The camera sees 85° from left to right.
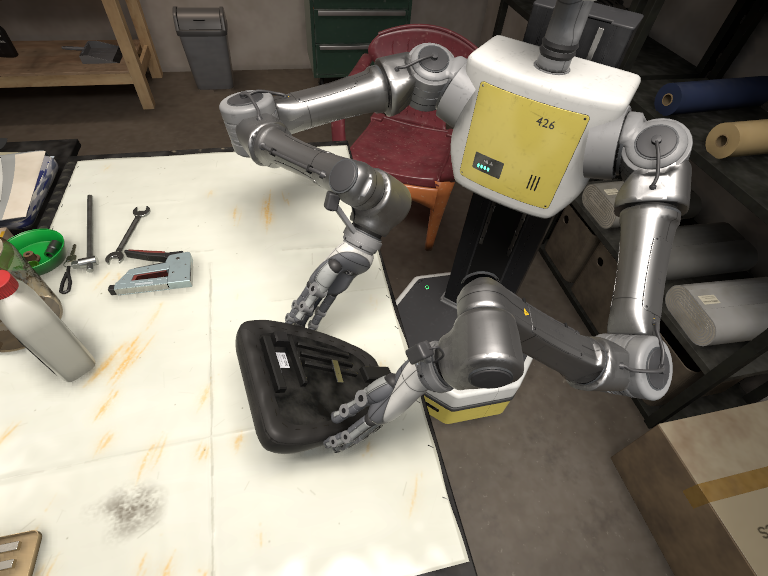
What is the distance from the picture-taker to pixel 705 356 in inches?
53.01

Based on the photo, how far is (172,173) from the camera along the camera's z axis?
1.177m

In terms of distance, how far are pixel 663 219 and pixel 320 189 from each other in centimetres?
81.7

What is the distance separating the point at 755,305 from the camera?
53.34 inches

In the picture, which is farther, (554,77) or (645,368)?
(554,77)

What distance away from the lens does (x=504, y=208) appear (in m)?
1.185

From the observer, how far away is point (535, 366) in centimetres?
173.4

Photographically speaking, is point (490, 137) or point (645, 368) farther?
point (490, 137)

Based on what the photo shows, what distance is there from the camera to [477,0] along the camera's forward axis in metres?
3.285

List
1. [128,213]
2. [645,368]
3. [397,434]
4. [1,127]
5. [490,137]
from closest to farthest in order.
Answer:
[645,368]
[397,434]
[490,137]
[128,213]
[1,127]

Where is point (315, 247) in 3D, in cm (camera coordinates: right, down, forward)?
(-16.8, -9.9, 102.3)

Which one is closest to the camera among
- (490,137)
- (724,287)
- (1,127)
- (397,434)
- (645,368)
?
(645,368)

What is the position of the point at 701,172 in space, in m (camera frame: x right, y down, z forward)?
(1.343, -0.489, 1.770)

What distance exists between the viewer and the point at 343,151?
51.35 inches

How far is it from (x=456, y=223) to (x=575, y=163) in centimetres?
146.7

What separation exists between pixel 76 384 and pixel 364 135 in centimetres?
160.8

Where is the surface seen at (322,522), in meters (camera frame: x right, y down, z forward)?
(-0.095, 0.362, 0.646)

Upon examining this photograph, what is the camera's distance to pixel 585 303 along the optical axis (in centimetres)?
187.9

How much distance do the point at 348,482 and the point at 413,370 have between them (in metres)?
0.284

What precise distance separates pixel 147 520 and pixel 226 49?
309.7 centimetres

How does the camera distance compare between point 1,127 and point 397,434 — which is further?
point 1,127

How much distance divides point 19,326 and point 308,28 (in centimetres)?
299.4

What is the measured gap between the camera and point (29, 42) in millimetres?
2810
